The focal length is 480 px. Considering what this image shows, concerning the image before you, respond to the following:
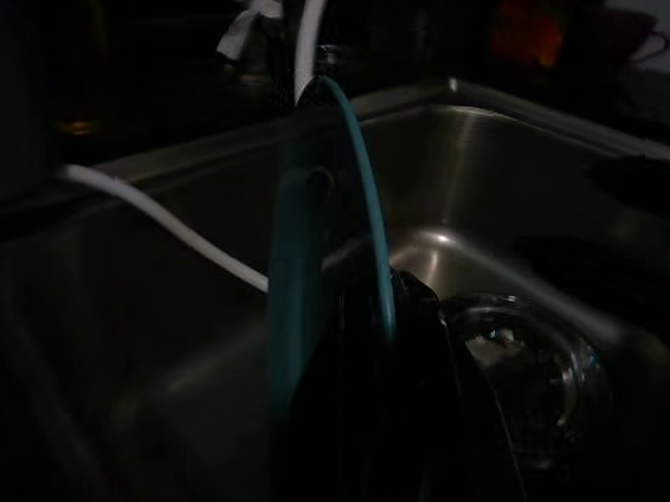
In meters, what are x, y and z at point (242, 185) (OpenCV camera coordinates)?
(-0.073, -0.052, 0.382)

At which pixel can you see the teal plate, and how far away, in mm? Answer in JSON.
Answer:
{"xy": [369, 210], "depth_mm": 96}

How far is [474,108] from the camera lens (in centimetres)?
51.8

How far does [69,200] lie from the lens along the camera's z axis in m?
0.289

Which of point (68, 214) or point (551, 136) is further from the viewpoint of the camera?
point (551, 136)

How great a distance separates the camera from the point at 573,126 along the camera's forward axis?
0.458 metres

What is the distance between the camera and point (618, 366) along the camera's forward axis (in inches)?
18.63

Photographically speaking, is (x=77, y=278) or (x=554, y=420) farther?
(x=554, y=420)

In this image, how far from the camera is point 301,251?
0.610ft

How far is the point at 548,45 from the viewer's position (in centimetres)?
55.6

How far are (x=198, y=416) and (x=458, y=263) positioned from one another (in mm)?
328

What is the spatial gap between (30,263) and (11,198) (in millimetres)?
39

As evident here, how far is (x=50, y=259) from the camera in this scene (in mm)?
289

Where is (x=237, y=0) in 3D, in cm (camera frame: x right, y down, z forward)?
(-8.6, -22.1, 42.0)

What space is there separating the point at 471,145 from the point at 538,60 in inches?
6.02

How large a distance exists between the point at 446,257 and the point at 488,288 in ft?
0.200

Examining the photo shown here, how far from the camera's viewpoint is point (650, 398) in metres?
0.434

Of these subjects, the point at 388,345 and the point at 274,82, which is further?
the point at 274,82
